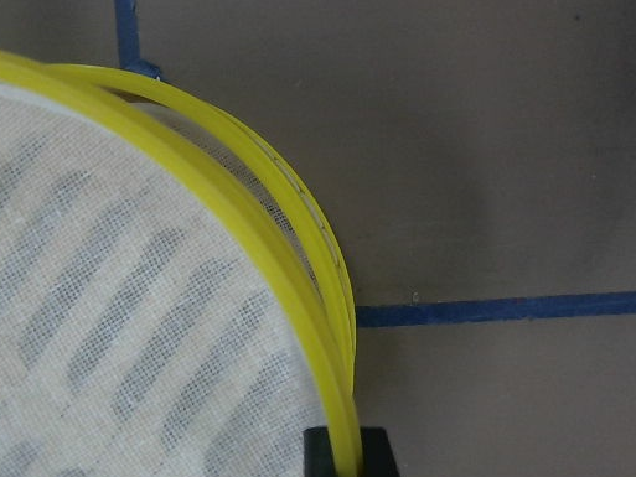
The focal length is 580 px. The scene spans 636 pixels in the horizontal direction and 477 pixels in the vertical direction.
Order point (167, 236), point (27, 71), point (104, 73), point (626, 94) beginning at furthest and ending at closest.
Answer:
1. point (626, 94)
2. point (104, 73)
3. point (167, 236)
4. point (27, 71)

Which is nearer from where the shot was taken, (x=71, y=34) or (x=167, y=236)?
(x=167, y=236)

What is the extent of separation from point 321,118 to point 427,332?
0.109 m

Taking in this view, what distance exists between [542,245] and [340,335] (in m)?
0.112

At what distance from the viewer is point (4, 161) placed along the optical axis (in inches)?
6.15

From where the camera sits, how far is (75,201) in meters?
0.159

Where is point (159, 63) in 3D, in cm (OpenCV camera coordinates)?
(-7.3, -8.0, 26.4)

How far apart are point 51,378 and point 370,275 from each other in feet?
0.469

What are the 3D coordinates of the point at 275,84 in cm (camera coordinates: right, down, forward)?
(-1.9, -6.9, 26.2)

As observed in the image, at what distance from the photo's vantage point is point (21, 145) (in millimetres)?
155

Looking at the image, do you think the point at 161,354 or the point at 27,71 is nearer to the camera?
the point at 27,71

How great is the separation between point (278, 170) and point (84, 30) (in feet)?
0.427

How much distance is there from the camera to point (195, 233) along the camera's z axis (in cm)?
15.7

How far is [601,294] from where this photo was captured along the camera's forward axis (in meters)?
0.260

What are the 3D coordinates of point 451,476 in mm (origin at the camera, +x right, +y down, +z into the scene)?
(63, 112, 269)

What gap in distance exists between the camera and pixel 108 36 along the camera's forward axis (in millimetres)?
265

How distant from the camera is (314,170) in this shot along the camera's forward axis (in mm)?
264

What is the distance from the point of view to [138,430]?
6.72 inches

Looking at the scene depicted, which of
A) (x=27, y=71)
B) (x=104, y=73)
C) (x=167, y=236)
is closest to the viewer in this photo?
(x=27, y=71)

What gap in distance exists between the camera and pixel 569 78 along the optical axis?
0.841ft

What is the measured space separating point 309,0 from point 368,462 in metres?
0.202

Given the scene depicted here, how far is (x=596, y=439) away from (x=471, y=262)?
0.327 feet

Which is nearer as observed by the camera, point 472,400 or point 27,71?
point 27,71
